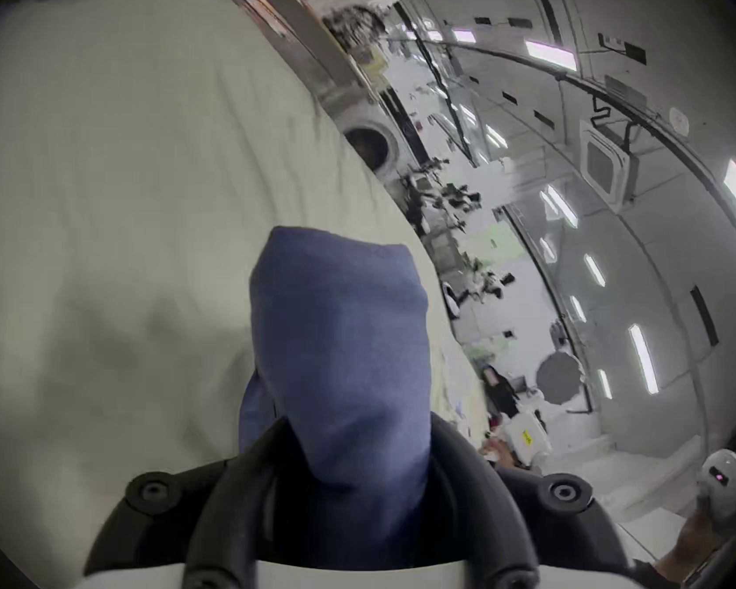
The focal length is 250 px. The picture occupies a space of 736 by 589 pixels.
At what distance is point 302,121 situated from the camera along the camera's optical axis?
484 mm

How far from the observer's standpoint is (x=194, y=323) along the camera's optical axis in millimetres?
171

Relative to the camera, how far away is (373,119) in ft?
3.872

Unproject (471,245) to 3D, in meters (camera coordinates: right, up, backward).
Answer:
(2.387, 1.103, -5.389)

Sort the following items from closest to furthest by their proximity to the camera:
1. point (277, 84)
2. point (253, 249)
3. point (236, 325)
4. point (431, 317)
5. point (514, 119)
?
1. point (236, 325)
2. point (253, 249)
3. point (277, 84)
4. point (431, 317)
5. point (514, 119)

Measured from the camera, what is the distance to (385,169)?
1.481m

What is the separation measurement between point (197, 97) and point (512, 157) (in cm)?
794.4

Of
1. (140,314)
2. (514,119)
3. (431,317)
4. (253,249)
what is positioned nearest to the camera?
(140,314)

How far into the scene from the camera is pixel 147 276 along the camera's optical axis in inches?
5.49

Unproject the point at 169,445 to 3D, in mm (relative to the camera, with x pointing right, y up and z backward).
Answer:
(-137, -109, -117)

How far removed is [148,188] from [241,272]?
0.125 m

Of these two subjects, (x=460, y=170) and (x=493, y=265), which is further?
(x=460, y=170)

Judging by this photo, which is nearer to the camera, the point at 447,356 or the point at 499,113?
the point at 447,356

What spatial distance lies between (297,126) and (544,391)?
153.08 inches

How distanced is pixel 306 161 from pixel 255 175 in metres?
0.185

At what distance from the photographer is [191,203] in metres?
0.189

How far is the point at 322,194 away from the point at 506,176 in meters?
7.292

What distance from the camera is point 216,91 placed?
0.233 m

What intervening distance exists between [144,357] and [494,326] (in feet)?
18.077

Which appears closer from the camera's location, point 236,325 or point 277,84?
point 236,325

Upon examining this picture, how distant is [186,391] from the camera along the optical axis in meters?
0.147

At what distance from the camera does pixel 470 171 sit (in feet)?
20.637

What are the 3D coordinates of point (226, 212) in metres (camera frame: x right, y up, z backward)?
(-0.150, 0.087, -0.230)
